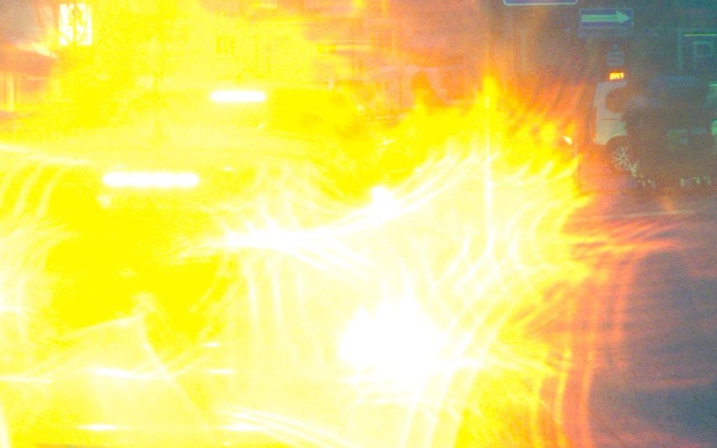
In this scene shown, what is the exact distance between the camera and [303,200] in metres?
6.20

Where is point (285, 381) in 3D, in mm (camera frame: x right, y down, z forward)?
(-181, 390, 6006)

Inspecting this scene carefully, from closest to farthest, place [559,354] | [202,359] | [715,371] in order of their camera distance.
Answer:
[202,359]
[715,371]
[559,354]

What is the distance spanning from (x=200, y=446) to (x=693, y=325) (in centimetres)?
988

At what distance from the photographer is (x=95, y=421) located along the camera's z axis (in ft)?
19.6

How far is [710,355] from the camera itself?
45.3ft

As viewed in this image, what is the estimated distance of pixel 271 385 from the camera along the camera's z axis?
5994 mm

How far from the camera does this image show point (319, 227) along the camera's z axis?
616 cm

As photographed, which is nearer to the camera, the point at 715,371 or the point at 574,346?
the point at 715,371

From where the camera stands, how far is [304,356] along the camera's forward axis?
6008mm

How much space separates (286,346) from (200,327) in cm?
22

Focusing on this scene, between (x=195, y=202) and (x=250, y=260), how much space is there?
0.41m

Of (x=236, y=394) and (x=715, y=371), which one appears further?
(x=715, y=371)

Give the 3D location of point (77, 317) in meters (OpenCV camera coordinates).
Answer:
(-0.71, 0.23, 6.04)

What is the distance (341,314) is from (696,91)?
2973 centimetres

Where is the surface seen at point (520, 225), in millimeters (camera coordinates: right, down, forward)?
(1627, 12, 24239)

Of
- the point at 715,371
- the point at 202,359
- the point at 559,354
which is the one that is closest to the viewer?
the point at 202,359

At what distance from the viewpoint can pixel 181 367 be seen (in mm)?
6017

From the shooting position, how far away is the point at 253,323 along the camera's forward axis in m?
6.03

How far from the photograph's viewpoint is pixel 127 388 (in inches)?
236

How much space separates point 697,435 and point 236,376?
5157 millimetres

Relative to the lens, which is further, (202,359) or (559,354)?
(559,354)

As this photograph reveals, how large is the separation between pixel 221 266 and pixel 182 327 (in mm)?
180
